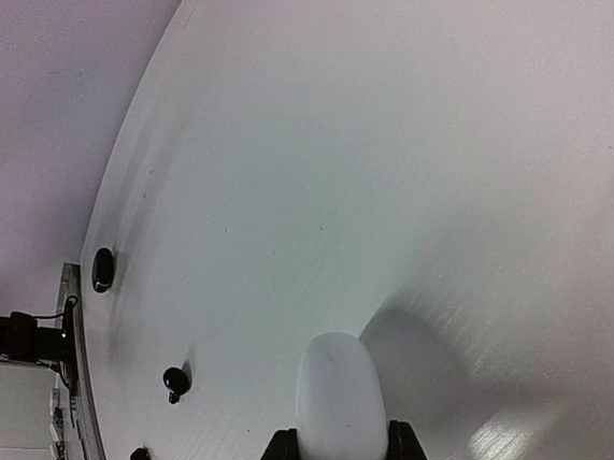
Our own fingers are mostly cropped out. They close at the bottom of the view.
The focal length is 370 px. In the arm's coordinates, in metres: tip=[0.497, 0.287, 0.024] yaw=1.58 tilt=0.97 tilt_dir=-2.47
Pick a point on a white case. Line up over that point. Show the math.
White case: at (341, 388)
Spot straight below the gripper: (389, 429)
Offset right in the image ≈ 0.010 m (measured parallel to the ground, though from here the point appears left of the landing spot)
Offset up in the image ≈ 0.018 m
Image right, in the arm's axes = (cos(yaw), sin(yaw)) = (cos(1.58), sin(1.58)) = (-0.009, 1.000)
Image up, in the arm's axes = (-sin(yaw), cos(yaw)) = (-1.000, -0.009)
Move = offset right × image right + offset up × image up = 0.010 × (-0.009, 1.000) + 0.018 × (-1.000, -0.009) = (-0.018, 0.010) m
Target = tip + move = (0.497, 0.287) + (-0.018, 0.010) = (0.479, 0.297) m
Distance to move = √((-0.018)² + 0.010²) = 0.021 m
Lined up to begin with (within 0.02 m)? 0.021 ≥ 0.02, so no
